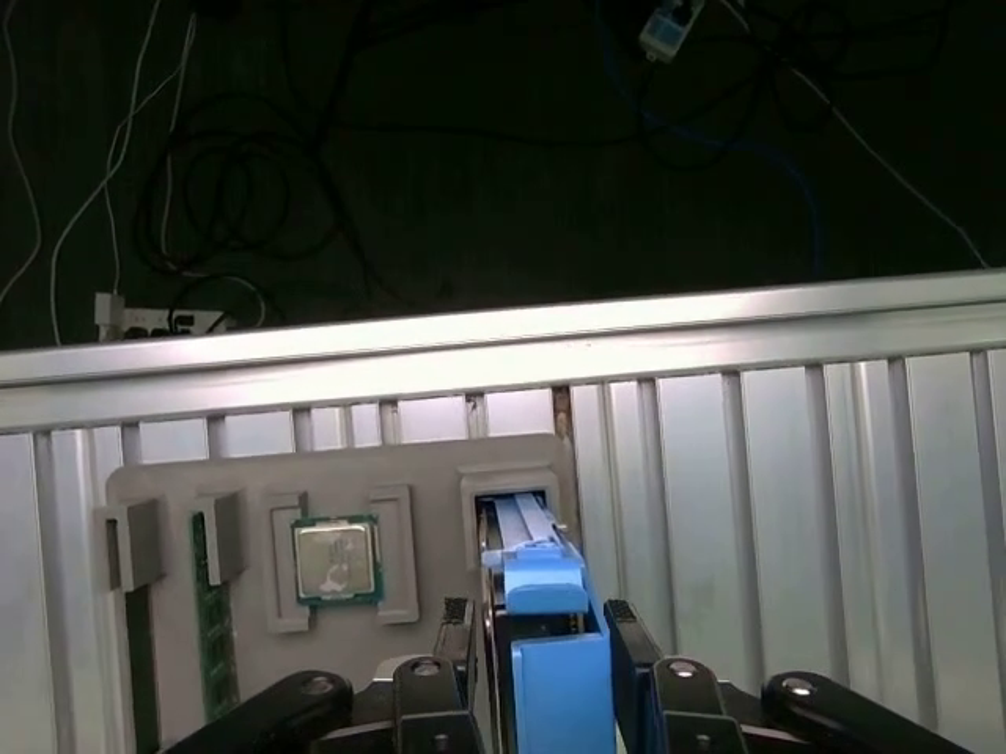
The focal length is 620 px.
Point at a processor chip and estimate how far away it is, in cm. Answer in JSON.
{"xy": [335, 563], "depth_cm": 26.4}
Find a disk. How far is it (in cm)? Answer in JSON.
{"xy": [532, 572], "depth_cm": 14.1}
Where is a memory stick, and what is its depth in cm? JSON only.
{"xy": [209, 605], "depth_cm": 25.6}
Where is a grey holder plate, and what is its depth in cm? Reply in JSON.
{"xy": [425, 473], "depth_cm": 27.8}
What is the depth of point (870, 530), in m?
0.290
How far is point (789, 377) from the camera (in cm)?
29.0
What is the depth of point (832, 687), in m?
0.103
